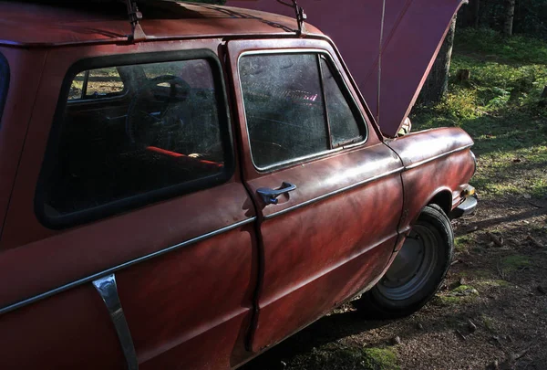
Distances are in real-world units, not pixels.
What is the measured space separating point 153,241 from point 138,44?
29.8 inches

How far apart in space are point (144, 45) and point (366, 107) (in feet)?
4.91

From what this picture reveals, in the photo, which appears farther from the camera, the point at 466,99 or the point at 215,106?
the point at 466,99

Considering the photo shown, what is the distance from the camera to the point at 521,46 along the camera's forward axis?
651 inches

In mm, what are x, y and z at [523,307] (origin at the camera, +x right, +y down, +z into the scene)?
(1777, 867, 3861)

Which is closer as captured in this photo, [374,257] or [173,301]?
[173,301]

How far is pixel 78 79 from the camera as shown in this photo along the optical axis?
2.09 metres

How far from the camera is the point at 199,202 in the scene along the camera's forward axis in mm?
2242

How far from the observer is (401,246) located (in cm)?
351

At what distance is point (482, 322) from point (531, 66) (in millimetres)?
11769

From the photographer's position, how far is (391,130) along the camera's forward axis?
3680mm

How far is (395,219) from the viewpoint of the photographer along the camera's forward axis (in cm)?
328

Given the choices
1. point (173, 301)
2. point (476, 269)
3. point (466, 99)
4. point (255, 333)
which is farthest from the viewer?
point (466, 99)

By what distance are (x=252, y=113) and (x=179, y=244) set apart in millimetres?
760

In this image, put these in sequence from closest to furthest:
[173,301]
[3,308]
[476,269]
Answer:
[3,308] → [173,301] → [476,269]

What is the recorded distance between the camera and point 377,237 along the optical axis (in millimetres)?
3203

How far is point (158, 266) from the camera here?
2053 millimetres

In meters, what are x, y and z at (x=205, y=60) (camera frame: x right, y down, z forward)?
(-0.29, -0.53, 2.34)

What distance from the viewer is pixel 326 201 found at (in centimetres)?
275

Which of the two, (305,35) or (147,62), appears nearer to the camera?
(147,62)

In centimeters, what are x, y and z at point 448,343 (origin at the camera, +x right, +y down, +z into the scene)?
(112, 101, 348)

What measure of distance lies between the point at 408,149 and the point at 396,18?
53.3 inches

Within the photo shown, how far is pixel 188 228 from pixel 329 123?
1.17 metres
